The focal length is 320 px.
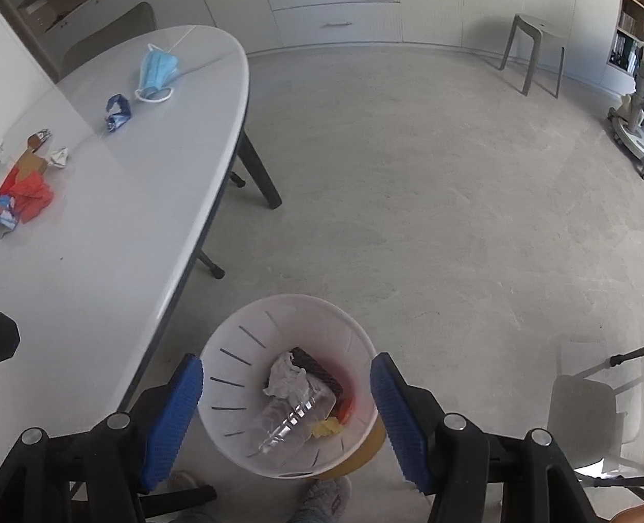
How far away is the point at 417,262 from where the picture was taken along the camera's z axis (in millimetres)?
1001

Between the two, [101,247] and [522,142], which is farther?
[522,142]

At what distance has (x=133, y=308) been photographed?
0.690ft

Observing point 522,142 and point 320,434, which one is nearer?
point 320,434

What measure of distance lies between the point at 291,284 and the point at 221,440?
68.1 cm

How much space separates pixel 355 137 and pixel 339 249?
0.556 metres

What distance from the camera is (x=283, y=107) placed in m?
1.481

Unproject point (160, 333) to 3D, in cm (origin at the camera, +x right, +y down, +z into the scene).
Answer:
(-12.0, 5.3, 21.1)

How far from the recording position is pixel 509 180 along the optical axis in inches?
43.77

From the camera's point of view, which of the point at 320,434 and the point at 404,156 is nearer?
the point at 320,434

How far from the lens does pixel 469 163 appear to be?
1169 mm

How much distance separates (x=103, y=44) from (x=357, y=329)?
1096 mm

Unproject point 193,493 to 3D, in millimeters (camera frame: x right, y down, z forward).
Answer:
(-344, 655, 667)

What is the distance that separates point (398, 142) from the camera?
4.129 ft

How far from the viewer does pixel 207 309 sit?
3.347 feet

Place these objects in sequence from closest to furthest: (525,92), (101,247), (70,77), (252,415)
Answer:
(101,247) < (252,415) < (70,77) < (525,92)

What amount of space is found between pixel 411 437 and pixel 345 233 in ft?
3.358

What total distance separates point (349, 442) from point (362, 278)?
2.170 feet

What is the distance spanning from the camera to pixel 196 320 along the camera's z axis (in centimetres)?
100.8

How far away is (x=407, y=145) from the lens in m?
1.246

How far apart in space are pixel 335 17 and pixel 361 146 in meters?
1.076

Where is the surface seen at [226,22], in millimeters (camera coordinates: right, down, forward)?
(-567, -1600, 1603)

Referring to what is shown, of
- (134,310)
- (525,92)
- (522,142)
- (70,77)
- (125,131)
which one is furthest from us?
(525,92)
